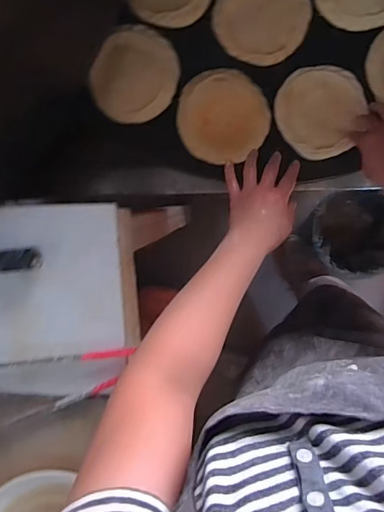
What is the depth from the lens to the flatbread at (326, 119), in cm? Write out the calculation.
Edge pixels: (321, 65), (320, 160)
Actual size parallel to the image plane ≈ 14.1 cm
Size in the image = √((321 - 320)² + (160 - 65)²) = 95 px
Focal length ≈ 430 px
Distance from the camera = focal length × actual size / size in the image = 430 × 14.1 / 95 = 63.8 cm
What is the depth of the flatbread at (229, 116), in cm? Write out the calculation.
Edge pixels: (222, 69), (222, 165)
Actual size parallel to the image plane ≈ 14.1 cm
Size in the image = 165 - 69 = 96 px
Distance from the camera = focal length × actual size / size in the image = 430 × 14.1 / 96 = 63.2 cm
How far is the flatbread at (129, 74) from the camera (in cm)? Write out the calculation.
Edge pixels: (134, 24), (134, 123)
Actual size parallel to the image plane ≈ 13.9 cm
Size in the image = 123 - 24 = 99 px
Distance from the camera = focal length × actual size / size in the image = 430 × 13.9 / 99 = 60.4 cm
